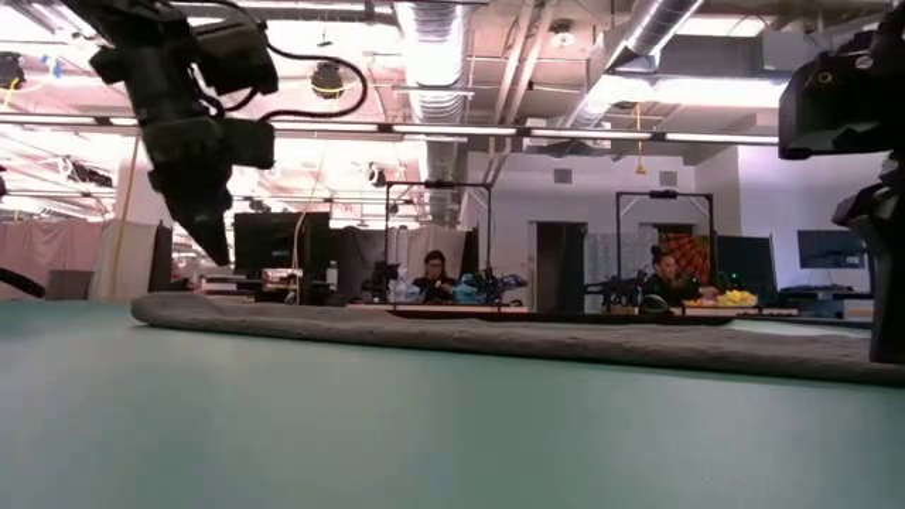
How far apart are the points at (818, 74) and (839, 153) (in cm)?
6.2
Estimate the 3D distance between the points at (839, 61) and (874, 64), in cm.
1.3
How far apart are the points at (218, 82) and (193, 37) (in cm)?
4.6
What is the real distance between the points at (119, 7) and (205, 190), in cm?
17.6
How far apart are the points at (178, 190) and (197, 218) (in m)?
0.028
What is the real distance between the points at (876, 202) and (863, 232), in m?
0.042
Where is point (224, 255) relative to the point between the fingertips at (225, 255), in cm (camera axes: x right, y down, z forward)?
-0.8, 0.0, 1.4
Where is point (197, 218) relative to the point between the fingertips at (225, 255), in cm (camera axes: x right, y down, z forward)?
-1.1, -3.2, -2.9
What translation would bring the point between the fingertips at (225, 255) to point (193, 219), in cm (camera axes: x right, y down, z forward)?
-1.3, -3.1, -3.1
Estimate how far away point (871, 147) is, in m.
0.221
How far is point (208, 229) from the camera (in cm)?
41.0
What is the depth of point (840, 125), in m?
0.193
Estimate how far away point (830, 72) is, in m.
0.190
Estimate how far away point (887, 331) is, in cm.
21.1
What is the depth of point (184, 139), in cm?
35.6
